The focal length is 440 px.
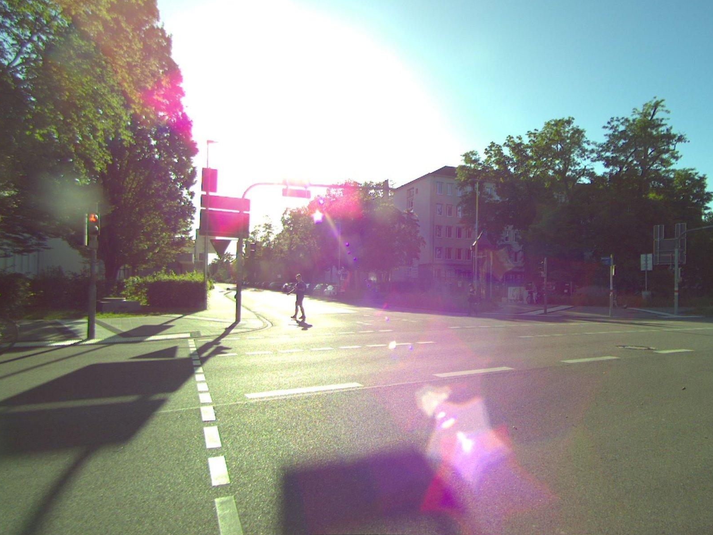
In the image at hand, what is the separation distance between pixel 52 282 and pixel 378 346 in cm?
1668

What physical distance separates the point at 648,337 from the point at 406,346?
678cm

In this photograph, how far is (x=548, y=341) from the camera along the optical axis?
10271mm

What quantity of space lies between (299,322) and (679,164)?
5247 centimetres

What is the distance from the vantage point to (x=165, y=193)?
24.5m

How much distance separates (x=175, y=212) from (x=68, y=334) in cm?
1477

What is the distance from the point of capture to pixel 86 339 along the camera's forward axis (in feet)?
34.3

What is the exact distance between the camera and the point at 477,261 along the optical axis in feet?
107

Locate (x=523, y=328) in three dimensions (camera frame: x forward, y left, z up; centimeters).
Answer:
(1322, -505, -178)

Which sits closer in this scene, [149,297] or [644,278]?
[149,297]

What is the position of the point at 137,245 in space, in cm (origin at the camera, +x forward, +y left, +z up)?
(2556, 1262, 124)

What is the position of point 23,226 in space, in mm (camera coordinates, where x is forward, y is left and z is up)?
(16684, 12480, 1469)

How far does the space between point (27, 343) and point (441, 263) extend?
6185cm

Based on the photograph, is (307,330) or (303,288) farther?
(303,288)

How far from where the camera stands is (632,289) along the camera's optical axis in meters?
40.4

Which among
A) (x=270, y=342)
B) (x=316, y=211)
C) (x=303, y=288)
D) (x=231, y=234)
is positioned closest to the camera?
(x=270, y=342)

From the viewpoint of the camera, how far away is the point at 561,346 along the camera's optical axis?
935 centimetres

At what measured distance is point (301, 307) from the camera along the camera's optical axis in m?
20.0

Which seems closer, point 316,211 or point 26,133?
point 26,133

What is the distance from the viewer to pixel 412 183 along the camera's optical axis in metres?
71.5

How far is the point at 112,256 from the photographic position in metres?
25.0

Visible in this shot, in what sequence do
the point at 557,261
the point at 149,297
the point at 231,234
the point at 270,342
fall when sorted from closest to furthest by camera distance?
1. the point at 270,342
2. the point at 231,234
3. the point at 149,297
4. the point at 557,261

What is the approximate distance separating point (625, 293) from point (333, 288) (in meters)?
29.9
